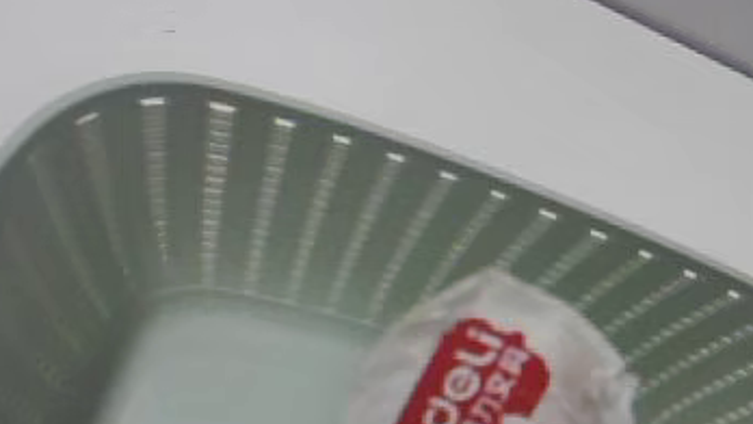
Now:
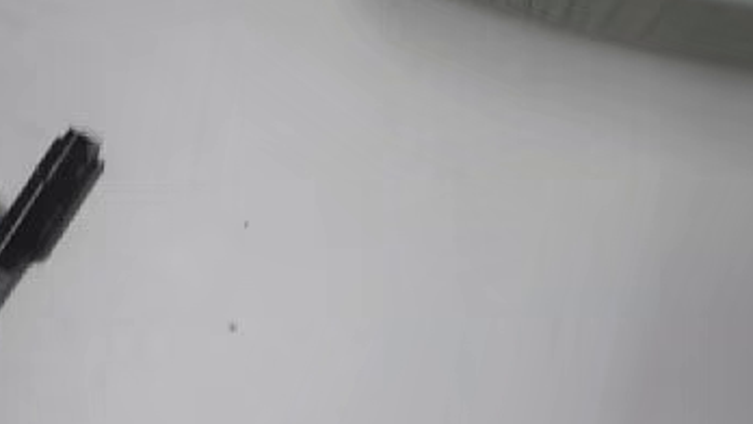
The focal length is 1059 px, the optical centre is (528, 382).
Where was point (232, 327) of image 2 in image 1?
out of view
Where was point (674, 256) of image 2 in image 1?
out of view
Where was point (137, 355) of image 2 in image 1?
out of view
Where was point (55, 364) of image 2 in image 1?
out of view
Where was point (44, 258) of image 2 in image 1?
out of view
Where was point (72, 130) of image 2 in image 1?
out of view
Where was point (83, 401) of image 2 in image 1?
out of view
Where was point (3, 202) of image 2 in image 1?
out of view
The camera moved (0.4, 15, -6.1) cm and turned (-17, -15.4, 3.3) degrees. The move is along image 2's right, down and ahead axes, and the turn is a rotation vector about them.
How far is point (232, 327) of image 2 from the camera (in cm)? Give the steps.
Match in image 1: out of view, so can't triangulate
Estimated depth ≈ 33.8 cm
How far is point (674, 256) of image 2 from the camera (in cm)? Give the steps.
Match in image 1: out of view, so can't triangulate
Estimated depth ≈ 34.5 cm
